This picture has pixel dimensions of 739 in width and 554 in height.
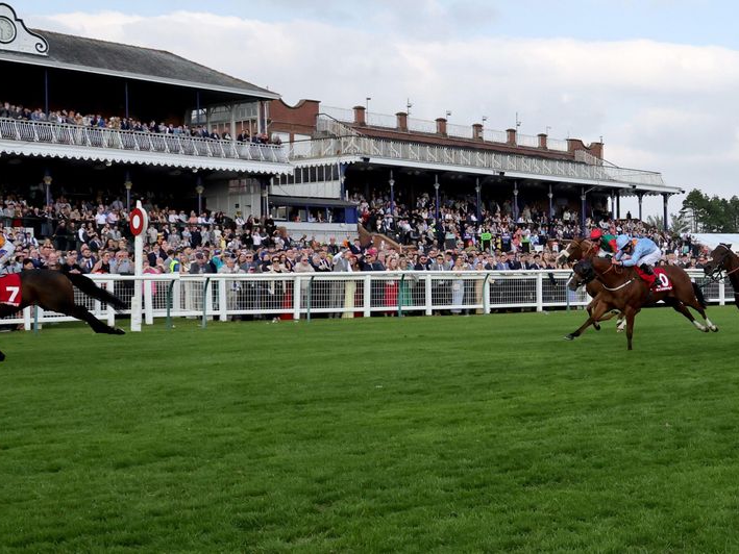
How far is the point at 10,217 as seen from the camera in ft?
92.6

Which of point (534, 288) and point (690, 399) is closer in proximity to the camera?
point (690, 399)

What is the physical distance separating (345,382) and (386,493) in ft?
15.0

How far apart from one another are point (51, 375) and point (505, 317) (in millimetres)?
12807

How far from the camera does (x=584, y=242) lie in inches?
662

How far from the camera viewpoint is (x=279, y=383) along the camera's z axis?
10539mm

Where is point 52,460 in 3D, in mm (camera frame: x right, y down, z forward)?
(-2070, 1202, 6949)

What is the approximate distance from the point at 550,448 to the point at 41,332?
1280 cm

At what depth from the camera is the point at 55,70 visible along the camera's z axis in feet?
112

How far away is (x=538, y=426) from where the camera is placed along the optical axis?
315 inches

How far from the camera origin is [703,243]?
4999 centimetres

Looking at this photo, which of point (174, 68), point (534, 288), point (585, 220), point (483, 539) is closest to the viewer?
point (483, 539)

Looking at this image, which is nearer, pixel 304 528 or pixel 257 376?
pixel 304 528

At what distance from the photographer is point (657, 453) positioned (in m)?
6.99

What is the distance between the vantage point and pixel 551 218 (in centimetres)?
5154

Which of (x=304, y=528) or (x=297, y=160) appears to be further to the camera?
(x=297, y=160)

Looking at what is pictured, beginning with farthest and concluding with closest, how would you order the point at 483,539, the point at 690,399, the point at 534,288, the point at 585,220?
the point at 585,220, the point at 534,288, the point at 690,399, the point at 483,539

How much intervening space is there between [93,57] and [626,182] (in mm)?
31090

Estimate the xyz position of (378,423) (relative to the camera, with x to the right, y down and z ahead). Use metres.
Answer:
(0.07, 1.12, 8.21)

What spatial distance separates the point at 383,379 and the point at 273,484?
4.66 metres

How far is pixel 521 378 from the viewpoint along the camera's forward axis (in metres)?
10.9

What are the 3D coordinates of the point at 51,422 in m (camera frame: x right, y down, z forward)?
(-2.51, 1.15, 8.39)

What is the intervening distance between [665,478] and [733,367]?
584 cm
